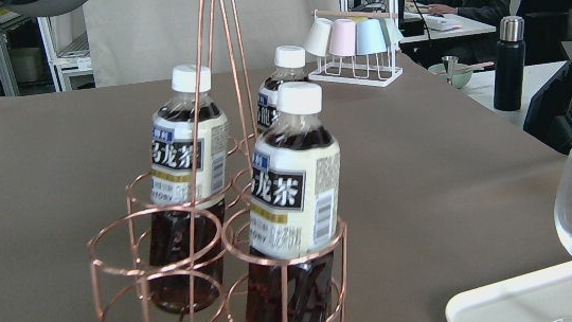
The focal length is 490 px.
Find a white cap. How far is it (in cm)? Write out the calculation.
Location: (299, 97)
Endpoints: (278, 97), (321, 97)
Span in the image = 321 − 278 = 43 px
True span ≈ 2.8 cm
Depth = focal length × true span ÷ span in the image = 490 × 2.8 ÷ 43 = 31.9 cm
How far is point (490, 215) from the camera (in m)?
0.675
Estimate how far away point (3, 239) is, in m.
0.688
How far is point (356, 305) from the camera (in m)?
0.531
